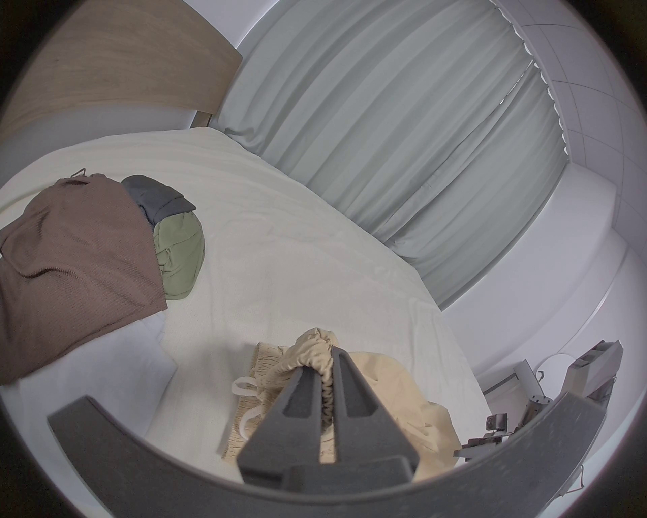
Comparing the spot at (269, 340) with the spot at (287, 245), the object at greater depth is the spot at (287, 245).
The estimated depth of the spot at (324, 302) from the camera is 384 millimetres.
In this image, the depth of the spot at (321, 278) is roughly 446 millimetres.
Seen from the camera, the spot at (286, 169) lies at a depth of 1021 millimetres.
Between the spot at (426, 262) and the spot at (173, 184), the object deeper in the scene is the spot at (426, 262).
Measured point to point, the spot at (287, 245) and the spot at (324, 302) are 179 millimetres apart.
